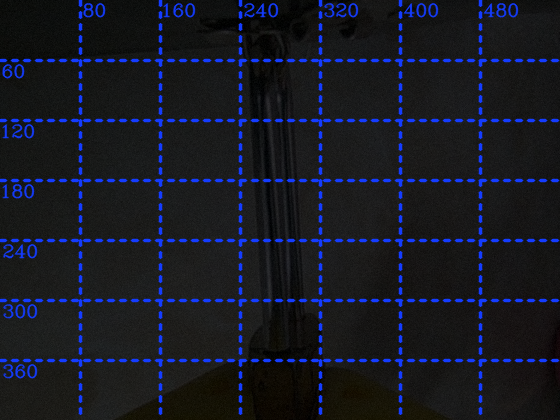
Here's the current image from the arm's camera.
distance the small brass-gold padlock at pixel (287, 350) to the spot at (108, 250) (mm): 64
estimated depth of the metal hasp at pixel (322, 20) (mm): 65
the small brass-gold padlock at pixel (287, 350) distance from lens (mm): 79
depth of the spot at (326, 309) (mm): 191
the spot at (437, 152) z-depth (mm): 242
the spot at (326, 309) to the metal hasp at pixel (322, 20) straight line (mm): 142
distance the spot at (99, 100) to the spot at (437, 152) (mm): 176
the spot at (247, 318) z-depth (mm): 160
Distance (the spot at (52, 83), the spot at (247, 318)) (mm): 92
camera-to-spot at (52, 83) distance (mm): 109
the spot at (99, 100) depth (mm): 117
